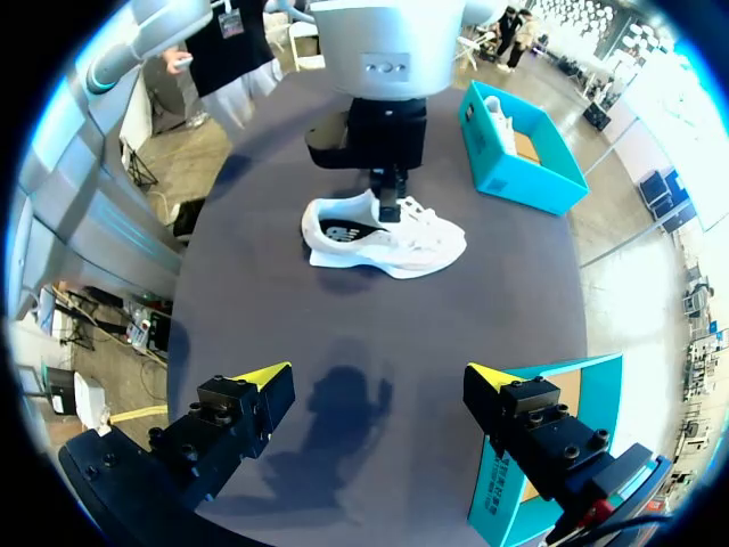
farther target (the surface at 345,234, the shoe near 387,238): the surface at 345,234
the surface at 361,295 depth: 16.3 inches
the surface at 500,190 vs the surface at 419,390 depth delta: 4.9 inches
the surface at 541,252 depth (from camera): 19.5 inches
